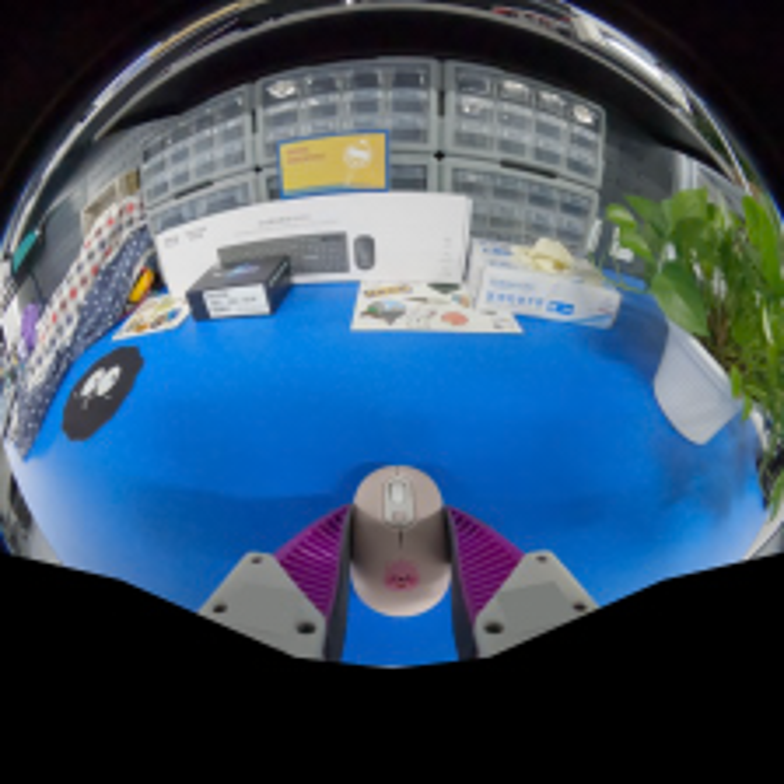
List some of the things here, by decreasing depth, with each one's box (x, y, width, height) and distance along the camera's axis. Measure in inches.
- sticker sheet: [112, 294, 77, 46], 16.9 in
- clear plastic drawer cabinet: [441, 158, 157, 98], 15.9 in
- sticker sheet: [350, 280, 175, 52], 15.5 in
- white keyboard box: [154, 192, 318, 106], 15.4 in
- clear plastic drawer cabinet: [147, 172, 112, 62], 15.2 in
- blue white glove box: [469, 242, 151, 87], 14.1 in
- small black box: [186, 256, 104, 66], 14.0 in
- yellow card: [280, 130, 108, 70], 12.5 in

